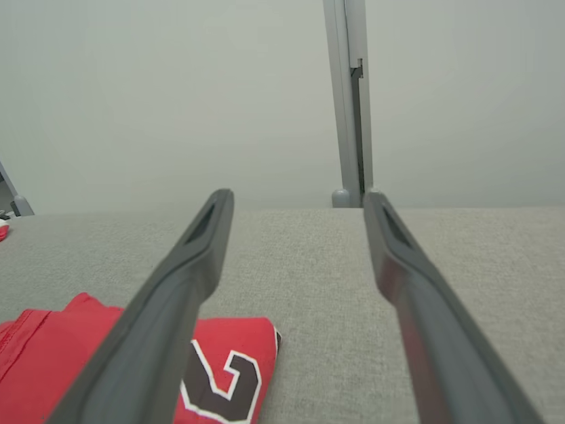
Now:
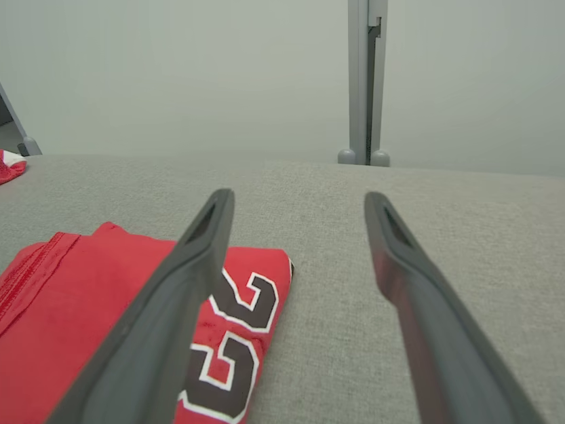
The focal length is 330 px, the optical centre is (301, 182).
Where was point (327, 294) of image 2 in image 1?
[318, 367]
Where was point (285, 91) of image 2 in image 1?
[273, 136]
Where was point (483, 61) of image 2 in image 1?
[467, 94]
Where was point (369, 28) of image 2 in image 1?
[352, 70]
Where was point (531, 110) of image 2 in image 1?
[521, 138]
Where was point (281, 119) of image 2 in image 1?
[271, 163]
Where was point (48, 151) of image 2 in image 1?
[37, 210]
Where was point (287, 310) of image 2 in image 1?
[272, 391]
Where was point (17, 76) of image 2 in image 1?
[7, 136]
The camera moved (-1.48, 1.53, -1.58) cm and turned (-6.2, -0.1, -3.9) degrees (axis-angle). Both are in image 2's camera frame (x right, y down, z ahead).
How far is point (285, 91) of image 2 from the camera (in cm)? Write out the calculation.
Match in image 1: (273, 136)
Lens distortion: small
Without the rotation = (273, 136) rotated by (6.2, 0.1, 3.9) degrees = (277, 97)
Shift in x = 277 - 285 = -8 px, too small to triangulate
Depth ≈ 68.0 cm
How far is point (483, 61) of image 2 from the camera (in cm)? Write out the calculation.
Match in image 1: (467, 94)
Lens distortion: small
Without the rotation = (467, 94) rotated by (6.2, 0.1, 3.9) degrees = (480, 67)
Shift in y = 67 - 61 = 6 px, too small to triangulate
Depth ≈ 55.2 cm
